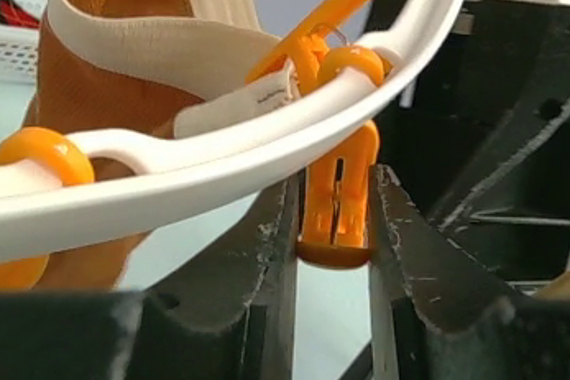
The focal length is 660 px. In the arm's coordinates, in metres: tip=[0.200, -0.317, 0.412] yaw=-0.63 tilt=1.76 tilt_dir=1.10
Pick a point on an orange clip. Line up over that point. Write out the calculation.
Orange clip: pixel (340, 183)
Spot straight below the gripper: (332, 187)
Gap right in the picture ≈ -0.002 m
Gap up in the picture ≈ -0.007 m
Picture right, in the arm's axes = (cos(yaw), sin(yaw)) = (cos(-0.63), sin(-0.63)) = (0.808, -0.589)
Picture up, in the arm's axes = (-sin(yaw), cos(yaw)) = (0.589, 0.808)
Move = gap right · picture right + gap up · picture up = -0.002 · (0.808, -0.589) + (-0.007) · (0.589, 0.808) = (-0.006, -0.004) m
Target = tip + move = (0.200, -0.317) + (-0.006, -0.004) = (0.194, -0.321) m
Length of the move = √((-0.006)² + (-0.004)²) = 0.007 m
Lined up already (within 0.02 m)? 0.007 < 0.02, so yes
